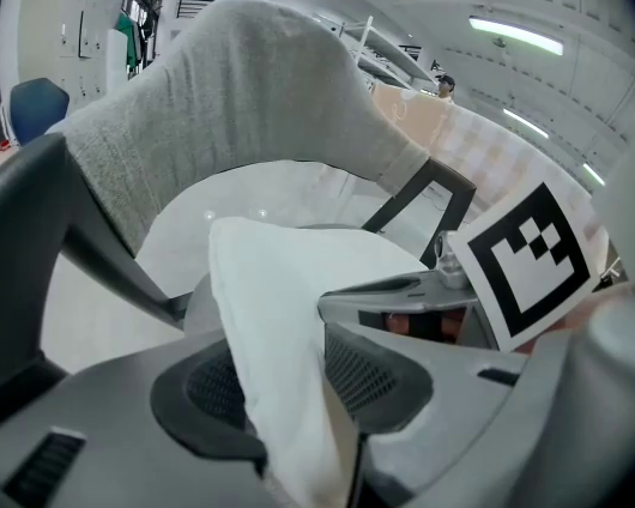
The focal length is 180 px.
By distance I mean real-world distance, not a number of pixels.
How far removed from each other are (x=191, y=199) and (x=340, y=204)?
0.890 metres

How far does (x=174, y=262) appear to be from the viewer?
0.646 metres

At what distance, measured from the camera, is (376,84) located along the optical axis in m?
0.494

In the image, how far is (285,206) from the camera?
1.133 m

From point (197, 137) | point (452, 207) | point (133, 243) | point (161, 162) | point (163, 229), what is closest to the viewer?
point (133, 243)

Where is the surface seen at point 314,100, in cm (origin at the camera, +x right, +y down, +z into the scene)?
(0.2, -26.4, 25.1)

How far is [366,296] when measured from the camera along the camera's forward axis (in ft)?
0.457

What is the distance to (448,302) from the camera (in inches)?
3.36

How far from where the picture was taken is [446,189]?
32.3 cm

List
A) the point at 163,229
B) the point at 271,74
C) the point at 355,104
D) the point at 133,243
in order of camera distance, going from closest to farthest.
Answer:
1. the point at 133,243
2. the point at 271,74
3. the point at 355,104
4. the point at 163,229

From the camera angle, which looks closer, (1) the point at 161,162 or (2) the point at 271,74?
(1) the point at 161,162

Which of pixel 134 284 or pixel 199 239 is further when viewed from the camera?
pixel 199 239

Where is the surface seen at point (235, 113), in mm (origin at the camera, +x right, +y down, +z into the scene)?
(-107, -192, 189)

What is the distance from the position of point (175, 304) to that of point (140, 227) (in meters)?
0.144

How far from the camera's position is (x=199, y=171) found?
184mm

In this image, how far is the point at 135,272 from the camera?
103 millimetres

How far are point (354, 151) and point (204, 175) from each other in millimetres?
283

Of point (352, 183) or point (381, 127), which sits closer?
point (381, 127)

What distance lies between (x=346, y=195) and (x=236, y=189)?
74.7 centimetres

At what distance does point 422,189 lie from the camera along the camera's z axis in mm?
335

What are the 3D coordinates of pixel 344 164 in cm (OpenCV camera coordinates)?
(6.0, -18.7, 35.7)

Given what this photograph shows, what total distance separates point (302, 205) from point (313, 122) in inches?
36.60

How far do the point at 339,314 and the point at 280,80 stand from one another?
0.327m
